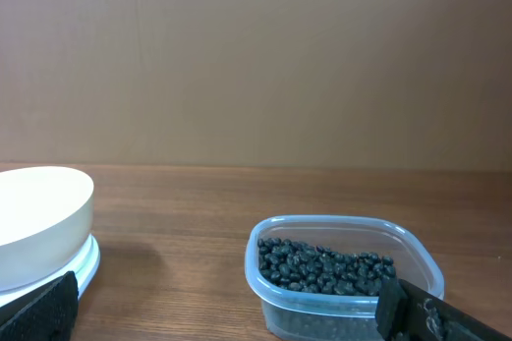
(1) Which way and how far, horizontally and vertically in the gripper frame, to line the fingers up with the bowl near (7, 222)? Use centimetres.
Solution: 27.1 to the left, then 13.6 down
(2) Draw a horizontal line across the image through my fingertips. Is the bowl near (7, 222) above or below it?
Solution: above
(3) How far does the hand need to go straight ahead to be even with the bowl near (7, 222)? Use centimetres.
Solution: 24.6
